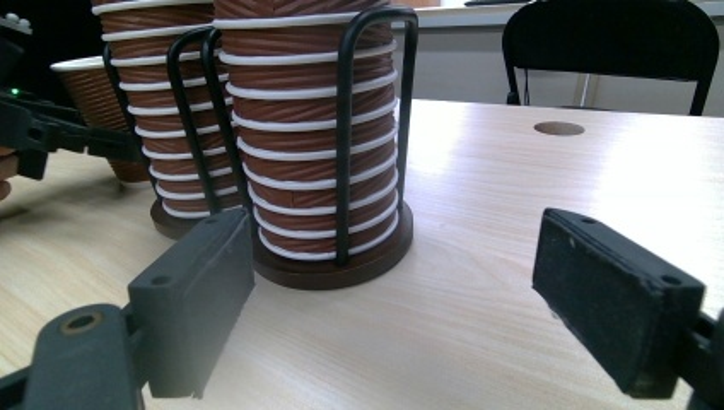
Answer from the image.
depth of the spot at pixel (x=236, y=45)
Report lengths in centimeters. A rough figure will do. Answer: Roughly 16 cm.
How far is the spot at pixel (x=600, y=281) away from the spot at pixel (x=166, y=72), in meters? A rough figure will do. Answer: Looks like 0.23 m.
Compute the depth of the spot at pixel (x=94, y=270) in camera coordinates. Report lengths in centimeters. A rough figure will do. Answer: I'd say 23 cm.
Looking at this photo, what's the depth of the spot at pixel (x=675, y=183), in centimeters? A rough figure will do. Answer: Roughly 28 cm from the viewpoint.
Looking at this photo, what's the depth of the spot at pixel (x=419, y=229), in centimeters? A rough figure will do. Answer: The depth is 25 cm.
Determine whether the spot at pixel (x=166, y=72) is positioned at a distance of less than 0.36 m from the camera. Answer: yes
